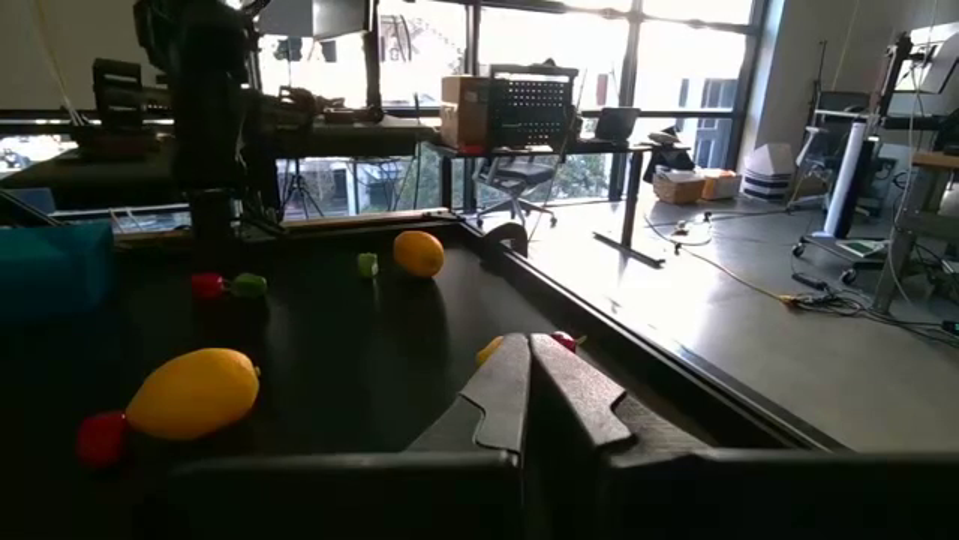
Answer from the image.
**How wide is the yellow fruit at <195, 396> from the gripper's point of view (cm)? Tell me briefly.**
Just about 5.4 cm.

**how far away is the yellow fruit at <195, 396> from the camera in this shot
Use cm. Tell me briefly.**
Around 31.4 cm.

